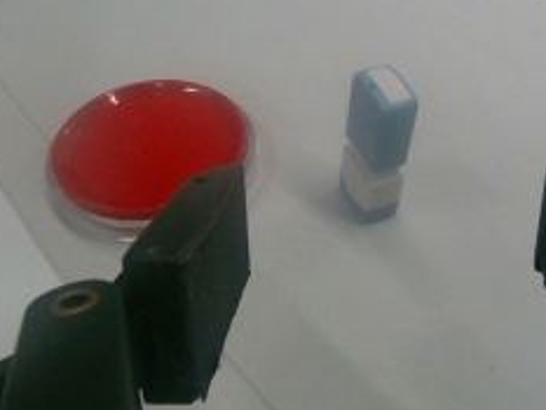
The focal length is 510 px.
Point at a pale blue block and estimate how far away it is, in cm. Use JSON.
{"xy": [380, 97], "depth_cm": 16.3}
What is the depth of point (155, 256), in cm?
6.8
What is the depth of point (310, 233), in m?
0.198
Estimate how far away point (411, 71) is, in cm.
27.1
